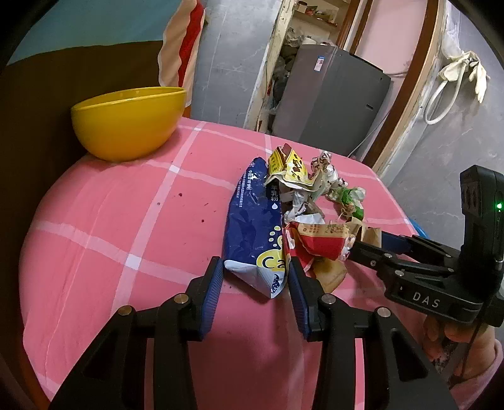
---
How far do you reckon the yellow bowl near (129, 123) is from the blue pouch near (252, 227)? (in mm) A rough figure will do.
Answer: Around 136 millimetres.
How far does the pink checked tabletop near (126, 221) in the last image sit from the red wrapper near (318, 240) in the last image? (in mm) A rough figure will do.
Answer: It's about 137 millimetres.
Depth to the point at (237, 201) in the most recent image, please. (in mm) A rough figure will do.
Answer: Close to 162 millimetres.
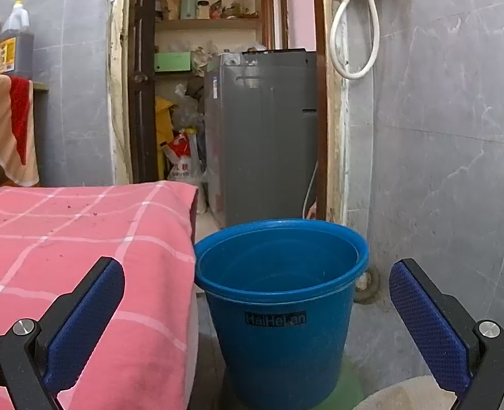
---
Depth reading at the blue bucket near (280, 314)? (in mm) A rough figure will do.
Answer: Around 364 millimetres.
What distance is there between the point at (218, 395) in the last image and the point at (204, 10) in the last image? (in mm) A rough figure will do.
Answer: Straight line: 2221 millimetres.
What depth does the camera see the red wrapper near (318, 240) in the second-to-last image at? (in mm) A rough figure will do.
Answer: Maybe 127 millimetres.
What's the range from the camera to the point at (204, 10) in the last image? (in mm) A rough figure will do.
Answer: Close to 1915 millimetres.
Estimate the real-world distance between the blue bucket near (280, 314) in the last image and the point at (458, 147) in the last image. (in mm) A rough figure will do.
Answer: Around 580 millimetres, point to point.
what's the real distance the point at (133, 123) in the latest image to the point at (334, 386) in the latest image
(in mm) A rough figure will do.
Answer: It comes to 949 millimetres.
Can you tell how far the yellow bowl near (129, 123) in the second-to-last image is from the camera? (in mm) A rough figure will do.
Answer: The depth is 126 millimetres.
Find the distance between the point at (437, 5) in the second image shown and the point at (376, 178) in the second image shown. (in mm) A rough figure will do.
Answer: My estimate is 594 millimetres.
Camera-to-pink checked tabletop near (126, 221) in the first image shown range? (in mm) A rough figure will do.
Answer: Around 118 millimetres.
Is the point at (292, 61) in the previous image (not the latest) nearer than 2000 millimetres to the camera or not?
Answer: yes
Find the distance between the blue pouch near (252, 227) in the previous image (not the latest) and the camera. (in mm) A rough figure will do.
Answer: Looks like 142 millimetres.
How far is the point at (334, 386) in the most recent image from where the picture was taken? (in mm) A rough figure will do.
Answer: The point at (334, 386) in the most recent image sits about 482 millimetres away.
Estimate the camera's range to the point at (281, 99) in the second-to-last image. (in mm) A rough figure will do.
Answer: 1301 millimetres or so.
